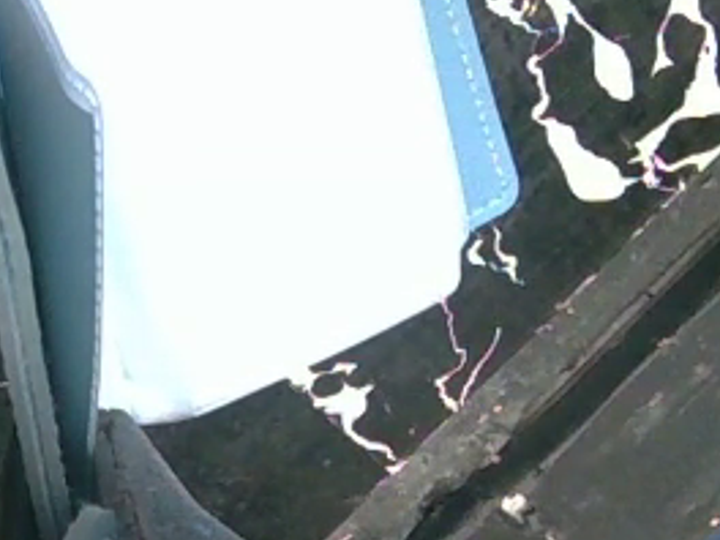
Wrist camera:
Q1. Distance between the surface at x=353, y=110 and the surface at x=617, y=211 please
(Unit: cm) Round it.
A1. A string stretched from the surface at x=353, y=110 to the surface at x=617, y=211 would measure 8 cm.

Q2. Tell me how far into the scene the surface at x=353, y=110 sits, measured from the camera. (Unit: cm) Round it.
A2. The surface at x=353, y=110 appears at a camera distance of 19 cm.

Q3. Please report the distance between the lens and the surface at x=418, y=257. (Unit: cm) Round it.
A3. In this image, the depth of the surface at x=418, y=257 is roughly 21 cm.

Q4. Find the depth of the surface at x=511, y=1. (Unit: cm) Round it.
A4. The camera sees the surface at x=511, y=1 at a depth of 22 cm.

